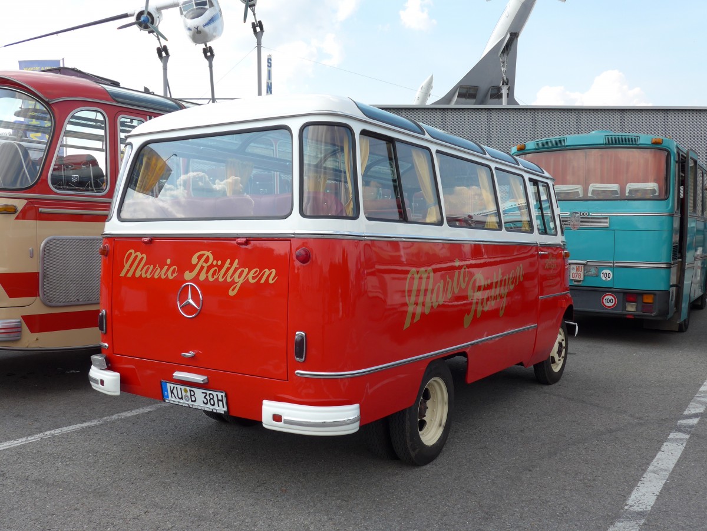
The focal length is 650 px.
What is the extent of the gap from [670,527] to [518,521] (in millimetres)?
817

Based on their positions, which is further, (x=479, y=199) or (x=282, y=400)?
(x=479, y=199)

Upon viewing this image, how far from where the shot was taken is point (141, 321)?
4.15 meters

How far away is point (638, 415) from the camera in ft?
18.7

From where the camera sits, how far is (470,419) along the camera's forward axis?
5.46 m

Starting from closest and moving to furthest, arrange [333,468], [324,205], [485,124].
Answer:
[324,205] < [333,468] < [485,124]

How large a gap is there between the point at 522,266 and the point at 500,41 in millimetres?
59960

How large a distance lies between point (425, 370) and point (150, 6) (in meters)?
40.3

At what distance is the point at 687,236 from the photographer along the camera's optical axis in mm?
9789

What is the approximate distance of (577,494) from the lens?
155 inches

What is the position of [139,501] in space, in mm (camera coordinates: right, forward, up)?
(-1213, 3672, -1340)

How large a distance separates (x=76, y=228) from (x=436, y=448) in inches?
152

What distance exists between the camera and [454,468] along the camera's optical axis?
14.2ft

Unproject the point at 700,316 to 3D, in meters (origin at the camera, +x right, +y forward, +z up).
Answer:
(6.74, 12.58, -0.99)

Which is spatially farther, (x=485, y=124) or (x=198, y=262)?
(x=485, y=124)

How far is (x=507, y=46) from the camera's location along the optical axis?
192 ft

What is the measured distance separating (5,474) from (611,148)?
8.56 metres

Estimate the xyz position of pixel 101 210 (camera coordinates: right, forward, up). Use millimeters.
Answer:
(-2431, 6227, 530)

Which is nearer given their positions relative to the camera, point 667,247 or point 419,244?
point 419,244

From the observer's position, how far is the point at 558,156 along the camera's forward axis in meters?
9.80

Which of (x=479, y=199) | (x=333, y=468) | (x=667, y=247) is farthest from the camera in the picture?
(x=667, y=247)

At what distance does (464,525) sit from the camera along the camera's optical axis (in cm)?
348

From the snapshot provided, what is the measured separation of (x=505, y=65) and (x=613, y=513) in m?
57.2
